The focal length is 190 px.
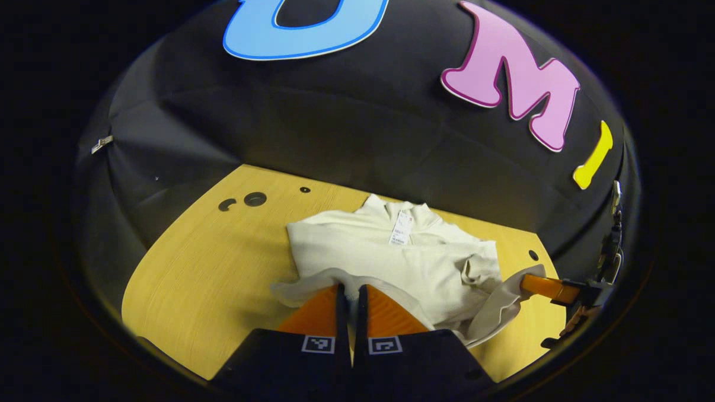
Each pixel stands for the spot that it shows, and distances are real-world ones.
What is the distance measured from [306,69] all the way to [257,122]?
17.0cm

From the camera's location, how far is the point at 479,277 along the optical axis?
269 millimetres

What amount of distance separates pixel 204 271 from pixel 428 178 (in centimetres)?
49.3

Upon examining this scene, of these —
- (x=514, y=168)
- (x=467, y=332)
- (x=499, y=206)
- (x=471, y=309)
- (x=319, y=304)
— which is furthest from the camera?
(x=499, y=206)

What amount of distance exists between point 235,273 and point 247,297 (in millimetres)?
54

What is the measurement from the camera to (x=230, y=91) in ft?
0.832

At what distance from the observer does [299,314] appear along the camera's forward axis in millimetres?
89

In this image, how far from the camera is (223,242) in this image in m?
0.283

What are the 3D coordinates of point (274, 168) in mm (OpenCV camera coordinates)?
(-225, -100, 471)

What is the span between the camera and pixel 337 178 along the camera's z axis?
45.4 cm

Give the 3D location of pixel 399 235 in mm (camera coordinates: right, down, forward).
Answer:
(87, 81, 380)

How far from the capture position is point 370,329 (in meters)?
0.076

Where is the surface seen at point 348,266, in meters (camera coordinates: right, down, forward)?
(-0.014, 0.117, 0.282)

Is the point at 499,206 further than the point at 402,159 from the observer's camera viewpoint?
Yes

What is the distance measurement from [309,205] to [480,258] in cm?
38.8

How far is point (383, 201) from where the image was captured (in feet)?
1.504

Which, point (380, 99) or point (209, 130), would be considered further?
point (209, 130)

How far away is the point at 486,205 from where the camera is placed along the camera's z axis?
0.431 meters

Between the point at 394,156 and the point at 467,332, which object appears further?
the point at 394,156

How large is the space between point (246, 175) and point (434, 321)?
57.4cm

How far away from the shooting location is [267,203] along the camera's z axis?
395 millimetres

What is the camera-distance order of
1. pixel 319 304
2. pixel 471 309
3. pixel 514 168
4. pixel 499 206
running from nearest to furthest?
pixel 319 304 < pixel 471 309 < pixel 514 168 < pixel 499 206

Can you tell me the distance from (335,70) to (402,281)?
40.2 centimetres
